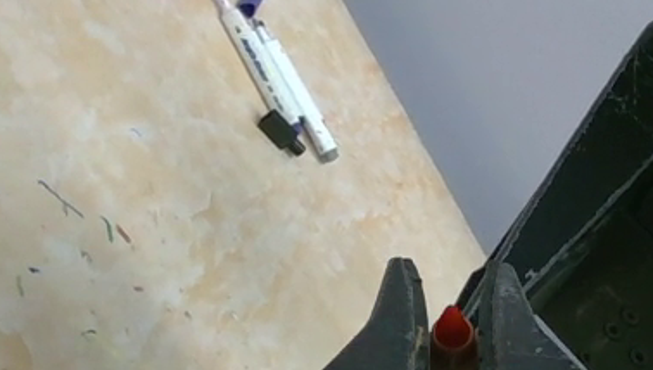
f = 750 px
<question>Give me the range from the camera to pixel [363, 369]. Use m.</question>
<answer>0.091</answer>
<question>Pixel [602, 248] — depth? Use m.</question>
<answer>0.172</answer>
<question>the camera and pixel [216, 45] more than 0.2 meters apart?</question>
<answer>Yes.</answer>
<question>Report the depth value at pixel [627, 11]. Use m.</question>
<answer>0.628</answer>
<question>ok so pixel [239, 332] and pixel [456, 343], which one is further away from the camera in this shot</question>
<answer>pixel [239, 332]</answer>
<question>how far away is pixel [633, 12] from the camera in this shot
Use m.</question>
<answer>0.627</answer>
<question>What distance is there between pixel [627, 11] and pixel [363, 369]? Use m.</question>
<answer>0.624</answer>
